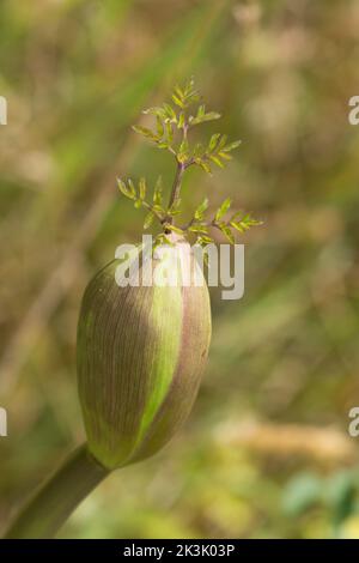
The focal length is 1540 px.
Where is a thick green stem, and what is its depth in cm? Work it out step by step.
Pixel: (58, 497)
Opposite edges: (18, 538), (95, 460)
Span in the image = √((95 - 18)² + (538 - 460)²) = 110 px
Actual span ≈ 2.7 cm
Distance = focal length × actual span / span in the image = 1540 × 2.7 / 110 = 37.8 cm
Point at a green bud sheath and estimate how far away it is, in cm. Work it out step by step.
Pixel: (140, 362)
Opposite edges: (114, 467), (181, 242)
Span in the image = √((181 - 114)² + (467 - 242)²) = 235 px
Actual span ≈ 5.3 cm
Distance = focal length × actual span / span in the image = 1540 × 5.3 / 235 = 34.7 cm
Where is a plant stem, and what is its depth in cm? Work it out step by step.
Pixel: (176, 186)
Opposite edges: (169, 222), (182, 163)
Span in the image = √((182 - 169)² + (222 - 163)²) = 60 px
Actual span ≈ 1.3 cm
Distance = focal length × actual span / span in the image = 1540 × 1.3 / 60 = 33.4 cm
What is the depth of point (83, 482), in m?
0.38
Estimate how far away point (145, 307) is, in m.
0.34
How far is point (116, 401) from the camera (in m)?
0.35
